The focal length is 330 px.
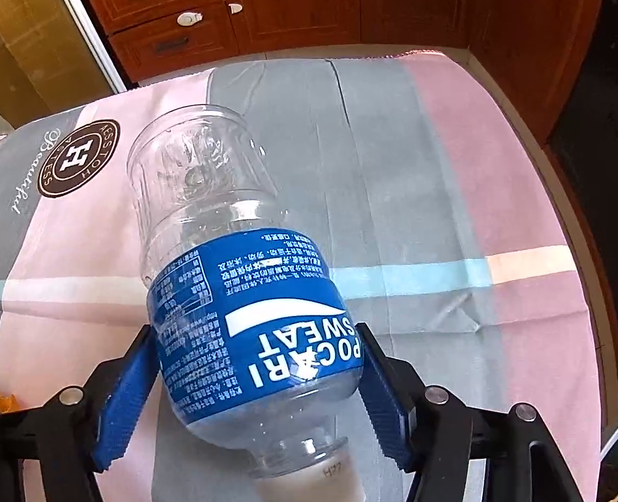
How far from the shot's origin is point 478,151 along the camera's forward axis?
0.602 feet

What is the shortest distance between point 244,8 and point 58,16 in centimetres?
56.9

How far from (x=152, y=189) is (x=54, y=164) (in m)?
0.179

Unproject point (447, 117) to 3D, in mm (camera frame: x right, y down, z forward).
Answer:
(96, -88, 198)

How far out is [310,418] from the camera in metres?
0.081

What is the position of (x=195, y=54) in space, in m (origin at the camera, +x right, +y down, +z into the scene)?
(-0.351, -0.649, 0.913)

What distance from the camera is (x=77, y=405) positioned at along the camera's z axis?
61mm

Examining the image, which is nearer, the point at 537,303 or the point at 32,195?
the point at 537,303

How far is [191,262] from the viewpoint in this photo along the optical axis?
0.289 ft

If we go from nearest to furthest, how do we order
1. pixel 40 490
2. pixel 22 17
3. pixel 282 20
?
pixel 40 490, pixel 22 17, pixel 282 20

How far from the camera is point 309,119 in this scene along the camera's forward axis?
0.200 meters

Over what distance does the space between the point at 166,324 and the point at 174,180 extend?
0.050 meters

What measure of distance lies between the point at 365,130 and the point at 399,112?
0.032 m

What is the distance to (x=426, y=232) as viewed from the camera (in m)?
0.159

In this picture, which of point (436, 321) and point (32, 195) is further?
point (32, 195)

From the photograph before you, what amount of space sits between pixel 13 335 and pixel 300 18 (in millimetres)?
1063

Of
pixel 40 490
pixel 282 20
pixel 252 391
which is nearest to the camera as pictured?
pixel 252 391

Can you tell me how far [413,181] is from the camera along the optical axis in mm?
174

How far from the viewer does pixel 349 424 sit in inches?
4.74

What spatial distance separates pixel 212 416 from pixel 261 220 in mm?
56

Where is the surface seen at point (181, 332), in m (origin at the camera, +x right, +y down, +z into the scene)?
(-0.033, 0.022, 0.082)

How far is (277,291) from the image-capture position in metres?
0.083

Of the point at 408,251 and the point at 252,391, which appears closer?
the point at 252,391
